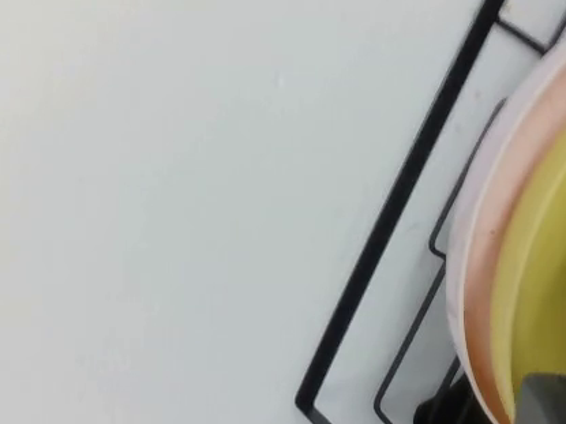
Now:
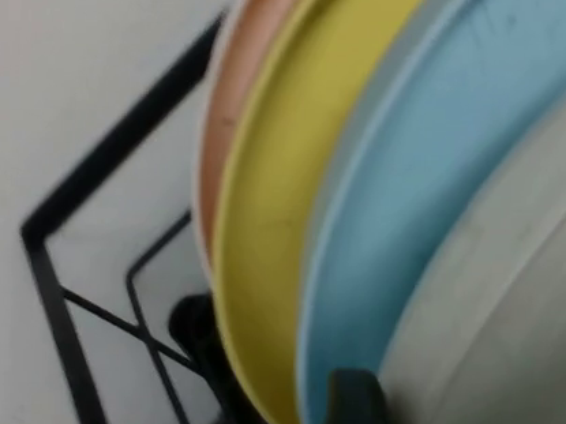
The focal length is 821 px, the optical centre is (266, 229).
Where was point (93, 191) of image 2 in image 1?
[336, 355]
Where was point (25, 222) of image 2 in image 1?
[297, 395]
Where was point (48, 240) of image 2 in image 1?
[315, 401]
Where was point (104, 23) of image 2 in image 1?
[314, 242]
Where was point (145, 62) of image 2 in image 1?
[347, 254]
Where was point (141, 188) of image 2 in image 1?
[367, 340]
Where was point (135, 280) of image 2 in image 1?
[381, 407]
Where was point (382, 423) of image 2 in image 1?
on the gripper
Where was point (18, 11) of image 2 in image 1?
[259, 259]
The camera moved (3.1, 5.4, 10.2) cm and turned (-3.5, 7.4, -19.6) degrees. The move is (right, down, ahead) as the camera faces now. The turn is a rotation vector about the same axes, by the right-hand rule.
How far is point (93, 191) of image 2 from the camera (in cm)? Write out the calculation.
In image 1: (336, 355)
Lens distortion: small
Corrected for the turn = (336, 355) rotated by (3.5, -7.4, 19.6) degrees = (194, 303)
Parallax in y = 303 - 191 = 112 px
Pixels from centre = 303 - 229 = 74 px
Depth = (focal length * move down - pixels from centre * move ahead) / parallax = (821 * 5.4 - 74 * 10.2) / 112 = (4433.4 - 754.8) / 112 = 3678.6 / 112 = 32.8 cm
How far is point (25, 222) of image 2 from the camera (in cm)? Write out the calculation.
In image 1: (297, 395)
Lens distortion: small
Corrected for the turn = (297, 395) rotated by (3.5, -7.4, 19.6) degrees = (144, 328)
Parallax in x = 144 - 25 = 119 px
Pixels from centre = 144 - 266 = -122 px
Depth = (focal length * move right - pixels from centre * move ahead) / parallax = (821 * 3.1 - (-122) * 10.2) / 119 = (2545.1 - (-1244.4)) / 119 = 3789.5 / 119 = 31.8 cm
